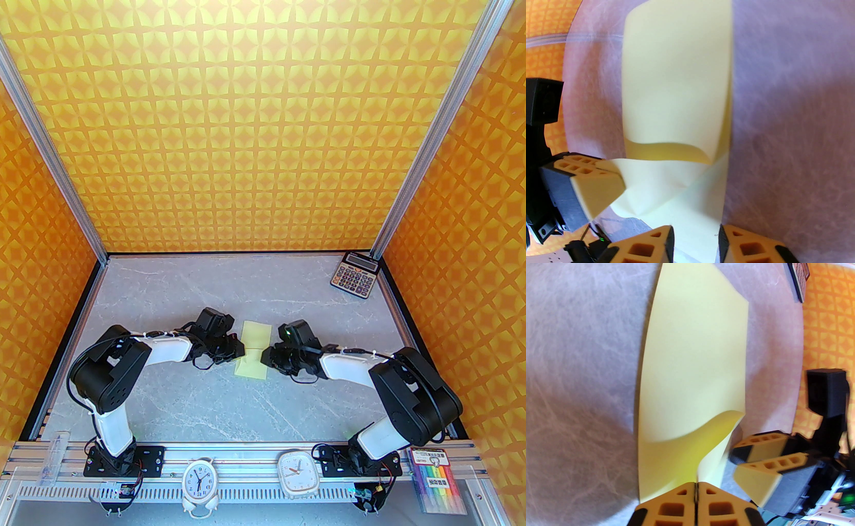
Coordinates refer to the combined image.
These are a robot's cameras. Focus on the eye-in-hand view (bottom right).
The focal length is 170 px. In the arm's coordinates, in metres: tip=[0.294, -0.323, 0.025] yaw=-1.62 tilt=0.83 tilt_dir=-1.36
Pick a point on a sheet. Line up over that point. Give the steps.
Sheet: pixel (693, 352)
Where the gripper would land: (666, 470)
Offset right in the picture ≈ 0.023 m
Offset up in the picture ≈ 0.069 m
Picture right, in the arm's axes = (cos(yaw), sin(yaw)) = (cos(-1.62), sin(-1.62)) = (-0.049, -0.999)
Picture up, in the arm's axes = (-sin(yaw), cos(yaw)) = (0.999, -0.049)
Move = offset right × picture right + offset up × picture up = 0.023 × (-0.049, -0.999) + 0.069 × (0.999, -0.049) = (0.068, -0.026) m
New position = tip + move = (0.294, -0.323) + (0.068, -0.026) = (0.362, -0.349) m
Length of the move = √(0.068² + (-0.026)²) = 0.073 m
Lined up to begin with (within 0.02 m)? 0.073 ≥ 0.02, so no
